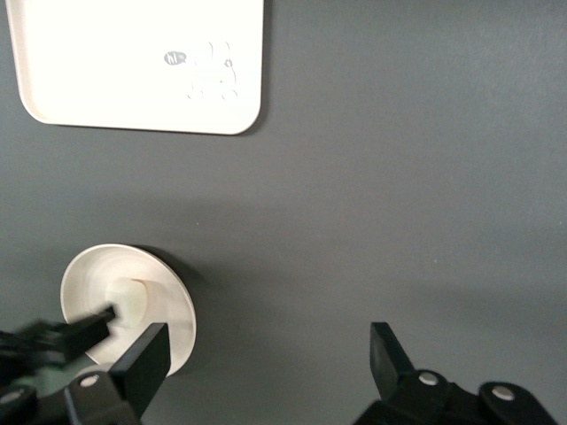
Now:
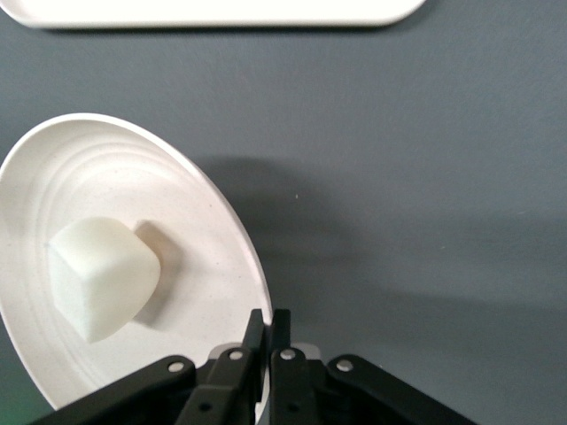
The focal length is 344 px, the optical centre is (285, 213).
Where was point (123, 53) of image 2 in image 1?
[96, 138]
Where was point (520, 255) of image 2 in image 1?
[320, 260]
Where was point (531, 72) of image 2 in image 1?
[313, 159]
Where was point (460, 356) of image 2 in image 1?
[295, 321]
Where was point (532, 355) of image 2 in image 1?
[334, 320]
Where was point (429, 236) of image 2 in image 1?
[270, 248]
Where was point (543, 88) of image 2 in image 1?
[320, 168]
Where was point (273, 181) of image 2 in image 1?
[182, 214]
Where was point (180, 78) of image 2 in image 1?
[128, 153]
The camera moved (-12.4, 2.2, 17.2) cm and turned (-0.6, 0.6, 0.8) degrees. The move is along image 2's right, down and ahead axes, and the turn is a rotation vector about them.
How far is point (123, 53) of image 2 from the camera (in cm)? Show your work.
In image 1: (96, 138)
Lens distortion: small
Corrected for the turn = (96, 138) rotated by (0.6, -0.6, -0.8) degrees = (90, 136)
Disparity in y = 136 - 53 = 83 px
Pixels from centre = 136 - 213 = -77 px
Depth = (focal length * move down - pixels from centre * move ahead) / disparity = (344 * 2.2 - (-77) * 17.2) / 83 = (756.8 - (-1324.4)) / 83 = 2081.2 / 83 = 25.1 cm
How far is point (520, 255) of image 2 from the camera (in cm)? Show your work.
In image 1: (320, 260)
Lens distortion: small
Corrected for the turn = (320, 260) rotated by (0.6, -0.6, -0.8) degrees = (317, 256)
Disparity in x = 317 - 520 = -203 px
Pixels from centre = 317 - 285 = 32 px
Depth = (focal length * move right - pixels from centre * move ahead) / disparity = (344 * (-12.4) - 32 * 17.2) / (-203) = (-4265.6 - 550.4) / (-203) = -4816 / (-203) = 23.7 cm
